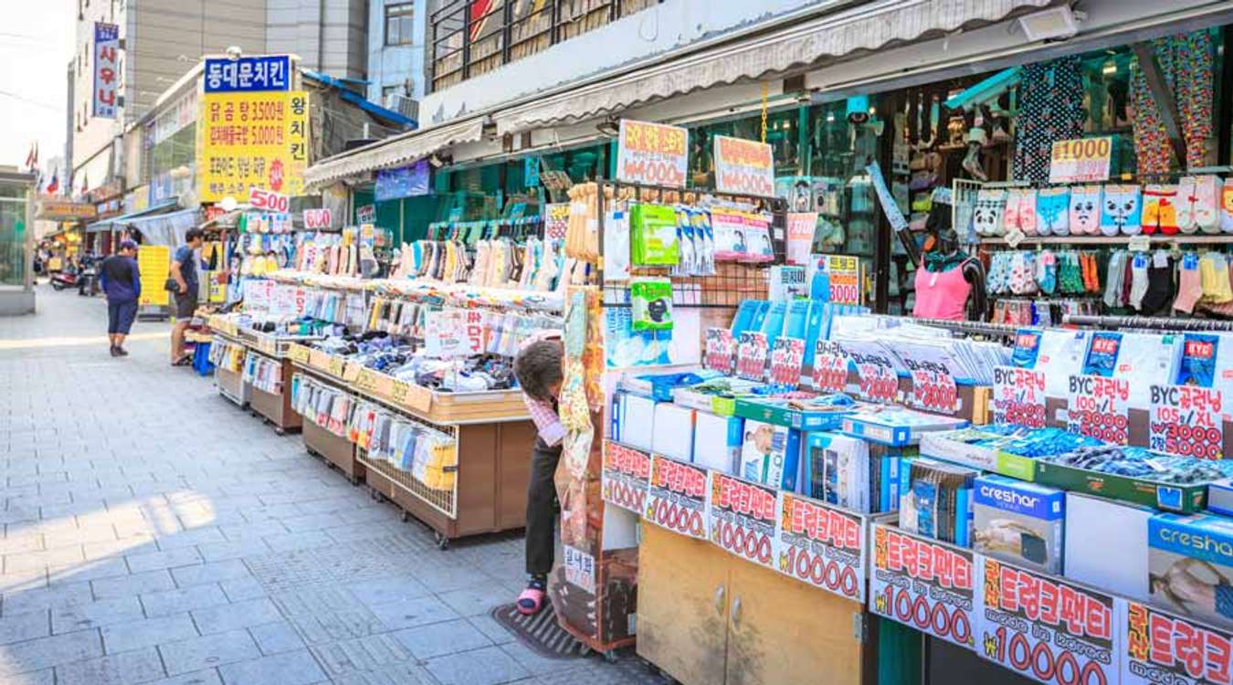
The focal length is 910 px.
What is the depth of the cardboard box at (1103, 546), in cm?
245.5
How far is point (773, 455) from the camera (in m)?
3.422
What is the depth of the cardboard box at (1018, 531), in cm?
261.1
